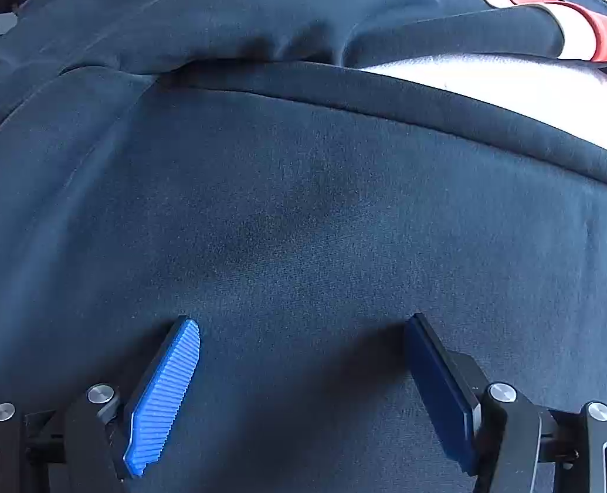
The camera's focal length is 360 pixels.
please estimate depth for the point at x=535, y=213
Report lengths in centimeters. I'd say 13.0 cm.
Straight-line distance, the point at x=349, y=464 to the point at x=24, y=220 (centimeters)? I'd say 15.0 cm.
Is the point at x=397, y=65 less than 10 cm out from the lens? no
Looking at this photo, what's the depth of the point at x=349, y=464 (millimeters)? The camera is 102 mm from the point at x=349, y=464.
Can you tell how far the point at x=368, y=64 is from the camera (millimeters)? The depth is 169 mm.
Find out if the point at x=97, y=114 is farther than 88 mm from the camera yes
